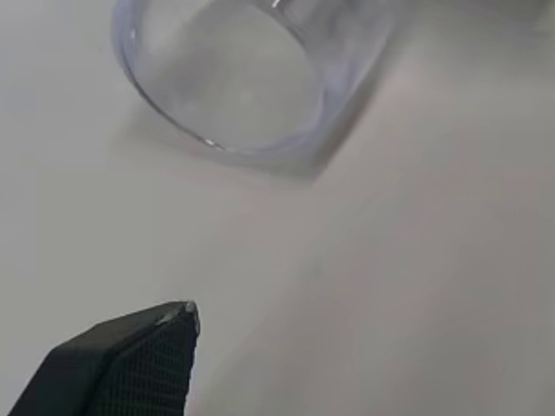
Query: distance camera the spot at pixel (x=370, y=257)
a) 12 inches
b) 7 inches
Result: b
Query: distance camera the spot at pixel (x=208, y=102)
a) 18 inches
b) 4 inches
c) 9 inches
Result: c
Query: distance camera the spot at pixel (x=399, y=244)
a) 5 inches
b) 7 inches
Result: b
Query: distance camera the spot at pixel (x=474, y=309)
a) 22 inches
b) 39 inches
c) 12 inches
d) 7 inches
Result: d
Query: distance camera the spot at pixel (x=161, y=122)
a) 9 inches
b) 12 inches
Result: a
Query: distance camera the spot at pixel (x=343, y=335)
a) 4 inches
b) 7 inches
c) 12 inches
d) 22 inches
Result: b
Query: what is distance of the spot at pixel (x=308, y=275) to the camera
a) 13 inches
b) 7 inches
Result: b
Query: How far is the spot at pixel (x=370, y=257) to the spot at pixel (x=161, y=122)?
a) 6 inches
b) 3 inches
Result: b
